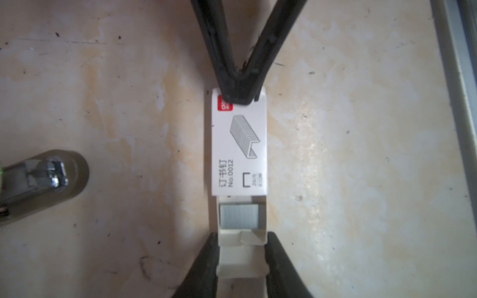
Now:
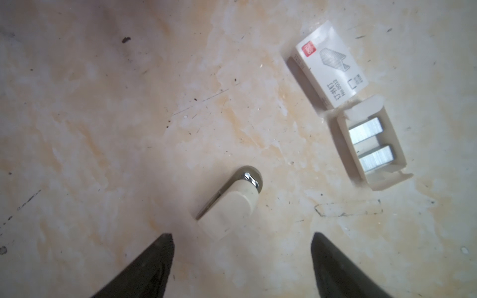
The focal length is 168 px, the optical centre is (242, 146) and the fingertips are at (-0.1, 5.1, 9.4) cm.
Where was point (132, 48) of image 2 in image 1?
out of view
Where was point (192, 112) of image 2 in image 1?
[44, 48]
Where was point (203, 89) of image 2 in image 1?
[74, 28]
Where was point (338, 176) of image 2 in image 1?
[192, 225]
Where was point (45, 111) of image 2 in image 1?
out of view
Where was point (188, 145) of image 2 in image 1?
[12, 86]
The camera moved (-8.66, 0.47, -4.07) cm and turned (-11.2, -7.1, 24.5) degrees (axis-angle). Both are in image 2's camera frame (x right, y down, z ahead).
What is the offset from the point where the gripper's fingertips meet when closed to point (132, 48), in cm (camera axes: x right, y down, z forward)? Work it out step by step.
In image 1: out of view, so can't triangulate
Depth by eye ≈ 15.8 cm
Right of the camera ≈ -10.3 cm
Down from the camera ≈ -8.7 cm
From the fingertips = (right, down, depth) − fingertips = (-10.3, -8.7, 15.8) − (-0.1, 5.1, 9.4) = (-10.2, -13.8, 6.4) cm
Would the fingertips close on that exact spot? no
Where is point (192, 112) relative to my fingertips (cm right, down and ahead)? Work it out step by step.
In image 1: (44, 48)
Lens distortion: small
Without the rotation = (44, 48) rotated by (11.2, 7.1, -24.5) degrees = (48, 105)
Parallax in x = 48 − 192 = -144 px
Pixels from centre = 48 − 242 = -194 px
Depth = (focal length × move right − pixels from centre × move ahead) ÷ parallax = (168 × (-8.66) − (-194) × (-4.07)) ÷ (-144) = (-1454.88 − 789.58) ÷ (-144) = -2244.46 ÷ (-144) = 15.6 cm
Right of the camera ≈ -4.6 cm
Down from the camera ≈ -3.0 cm
From the fingertips = (right, down, depth) − fingertips = (-4.6, -3.0, 15.6) − (-0.1, 5.1, 9.4) = (-4.5, -8.1, 6.2) cm
Would the fingertips close on that exact spot? no
